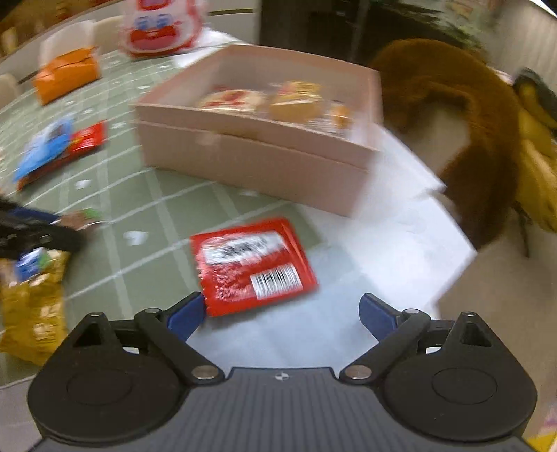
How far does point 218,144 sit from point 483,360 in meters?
0.19

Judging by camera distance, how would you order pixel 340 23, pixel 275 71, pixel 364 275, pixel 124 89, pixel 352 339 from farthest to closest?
1. pixel 340 23
2. pixel 124 89
3. pixel 275 71
4. pixel 364 275
5. pixel 352 339

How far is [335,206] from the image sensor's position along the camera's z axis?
195 mm

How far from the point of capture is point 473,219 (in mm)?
418

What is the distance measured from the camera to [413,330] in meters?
0.07

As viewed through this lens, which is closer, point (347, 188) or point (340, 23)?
point (347, 188)

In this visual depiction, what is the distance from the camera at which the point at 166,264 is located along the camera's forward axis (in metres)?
0.17

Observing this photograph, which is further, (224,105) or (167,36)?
(167,36)

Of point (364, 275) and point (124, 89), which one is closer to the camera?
point (364, 275)

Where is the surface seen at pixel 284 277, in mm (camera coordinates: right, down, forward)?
(2, 26, 158)

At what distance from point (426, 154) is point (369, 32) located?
183.2 cm

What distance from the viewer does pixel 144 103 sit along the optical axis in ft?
0.54

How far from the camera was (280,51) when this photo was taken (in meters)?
0.27

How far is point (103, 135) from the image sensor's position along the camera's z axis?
0.24 metres

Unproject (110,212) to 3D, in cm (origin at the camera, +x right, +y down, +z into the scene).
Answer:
(-14.4, -1.9, 18.3)

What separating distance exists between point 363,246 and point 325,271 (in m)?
0.04

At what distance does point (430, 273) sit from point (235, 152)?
0.577 ft

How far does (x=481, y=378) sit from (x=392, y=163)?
0.24m

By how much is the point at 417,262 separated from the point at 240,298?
13.7cm

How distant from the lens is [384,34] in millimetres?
1448

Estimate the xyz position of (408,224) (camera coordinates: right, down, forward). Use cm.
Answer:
(10.8, -0.9, 20.5)

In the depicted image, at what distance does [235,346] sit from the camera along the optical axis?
0.14 metres

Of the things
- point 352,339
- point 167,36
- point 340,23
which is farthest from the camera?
point 340,23
